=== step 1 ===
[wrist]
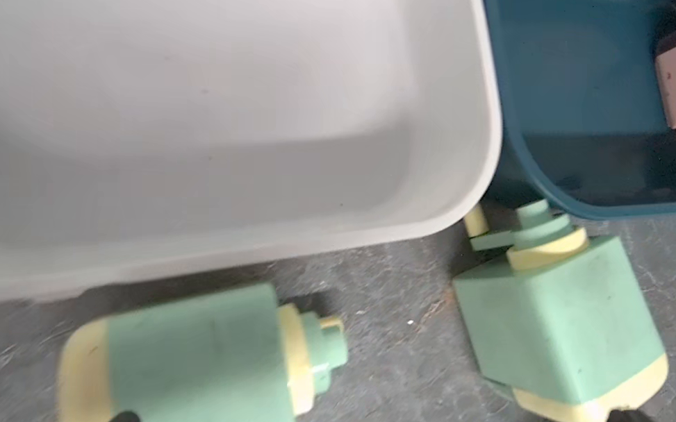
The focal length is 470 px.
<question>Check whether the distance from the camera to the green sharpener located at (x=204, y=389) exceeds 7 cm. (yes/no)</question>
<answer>yes</answer>
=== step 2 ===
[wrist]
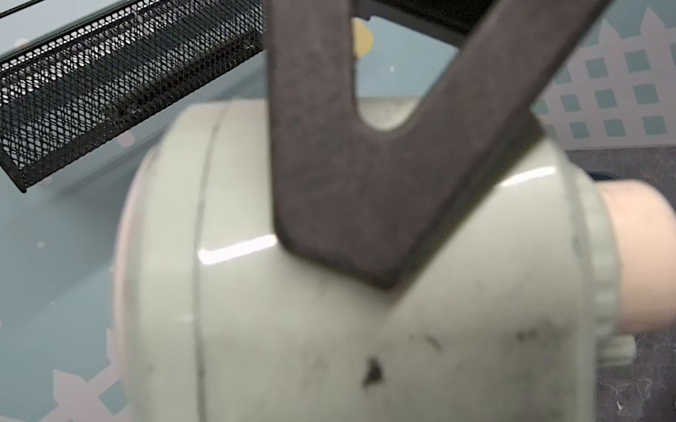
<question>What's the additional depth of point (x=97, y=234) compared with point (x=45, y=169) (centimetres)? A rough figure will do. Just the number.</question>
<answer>14</answer>
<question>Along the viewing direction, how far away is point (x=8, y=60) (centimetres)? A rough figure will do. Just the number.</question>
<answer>40</answer>
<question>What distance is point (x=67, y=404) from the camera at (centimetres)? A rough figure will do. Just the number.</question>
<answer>55</answer>
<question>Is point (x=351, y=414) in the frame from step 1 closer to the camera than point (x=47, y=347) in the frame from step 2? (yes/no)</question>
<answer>yes</answer>
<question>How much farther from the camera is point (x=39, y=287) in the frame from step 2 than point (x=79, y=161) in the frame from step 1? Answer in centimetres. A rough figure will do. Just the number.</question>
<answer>32</answer>
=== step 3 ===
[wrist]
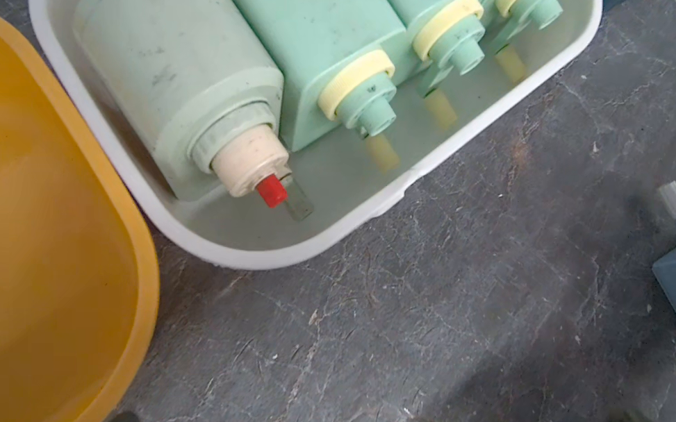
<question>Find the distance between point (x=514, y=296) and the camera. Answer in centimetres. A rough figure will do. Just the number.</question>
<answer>25</answer>
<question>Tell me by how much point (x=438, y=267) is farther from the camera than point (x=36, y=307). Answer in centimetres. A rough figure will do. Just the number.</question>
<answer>4</answer>
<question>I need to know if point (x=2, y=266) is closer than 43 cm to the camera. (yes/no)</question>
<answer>yes</answer>
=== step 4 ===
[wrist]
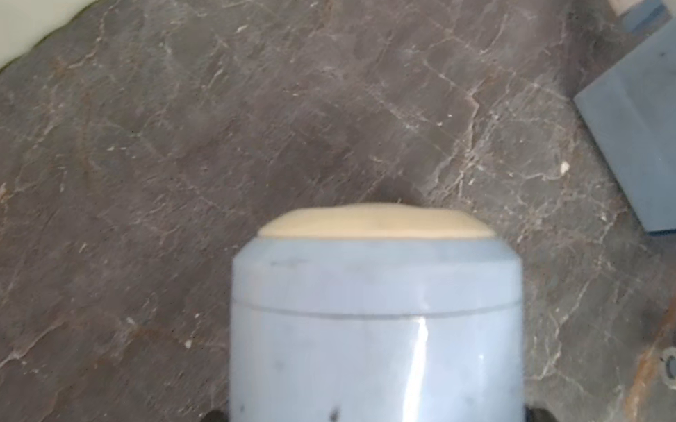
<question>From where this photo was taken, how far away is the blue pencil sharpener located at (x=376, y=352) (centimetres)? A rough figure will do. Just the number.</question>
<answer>7</answer>
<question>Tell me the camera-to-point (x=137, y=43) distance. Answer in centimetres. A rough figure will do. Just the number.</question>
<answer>17</answer>
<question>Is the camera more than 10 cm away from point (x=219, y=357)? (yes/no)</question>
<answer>yes</answer>
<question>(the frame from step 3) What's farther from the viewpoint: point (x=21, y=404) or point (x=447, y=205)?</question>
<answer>point (x=447, y=205)</answer>
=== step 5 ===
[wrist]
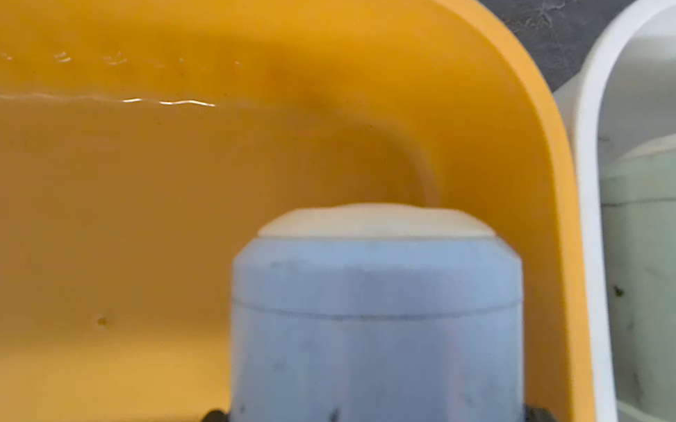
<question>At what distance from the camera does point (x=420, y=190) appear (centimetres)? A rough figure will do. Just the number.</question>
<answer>16</answer>
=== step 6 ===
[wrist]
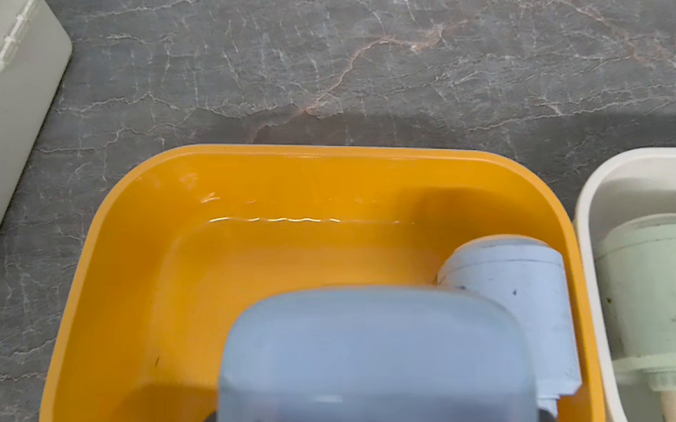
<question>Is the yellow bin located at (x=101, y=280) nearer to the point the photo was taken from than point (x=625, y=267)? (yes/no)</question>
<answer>no</answer>
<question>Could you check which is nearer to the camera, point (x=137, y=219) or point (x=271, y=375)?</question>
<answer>point (x=271, y=375)</answer>
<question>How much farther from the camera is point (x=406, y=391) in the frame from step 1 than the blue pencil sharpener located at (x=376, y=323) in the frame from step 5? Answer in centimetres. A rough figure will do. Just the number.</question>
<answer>17</answer>
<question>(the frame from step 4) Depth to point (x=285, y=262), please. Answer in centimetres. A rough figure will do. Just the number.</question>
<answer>8</answer>
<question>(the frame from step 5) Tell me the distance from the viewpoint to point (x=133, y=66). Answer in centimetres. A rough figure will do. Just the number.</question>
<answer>14</answer>
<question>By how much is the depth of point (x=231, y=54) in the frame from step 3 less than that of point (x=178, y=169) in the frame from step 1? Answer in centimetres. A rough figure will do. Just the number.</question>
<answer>6</answer>
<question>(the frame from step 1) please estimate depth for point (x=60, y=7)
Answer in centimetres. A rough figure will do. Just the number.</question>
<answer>22</answer>
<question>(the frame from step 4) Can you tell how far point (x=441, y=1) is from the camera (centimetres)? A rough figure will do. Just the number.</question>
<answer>17</answer>
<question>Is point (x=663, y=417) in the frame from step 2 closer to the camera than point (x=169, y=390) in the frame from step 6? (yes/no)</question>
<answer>no</answer>
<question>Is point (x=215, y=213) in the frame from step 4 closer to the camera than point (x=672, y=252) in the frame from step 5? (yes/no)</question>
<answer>no</answer>
